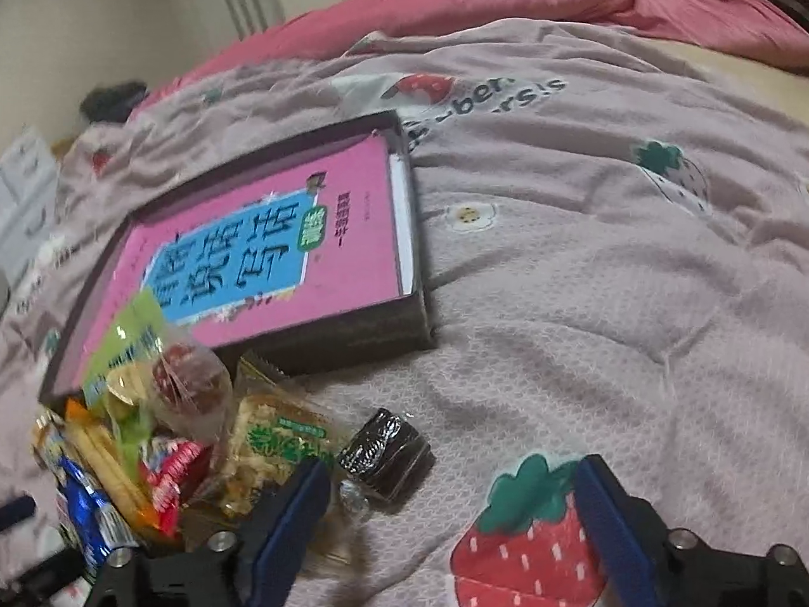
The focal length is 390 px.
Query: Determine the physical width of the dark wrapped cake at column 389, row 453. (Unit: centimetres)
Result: ~3 centimetres.
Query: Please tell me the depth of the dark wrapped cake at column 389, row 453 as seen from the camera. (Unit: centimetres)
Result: ~14 centimetres.
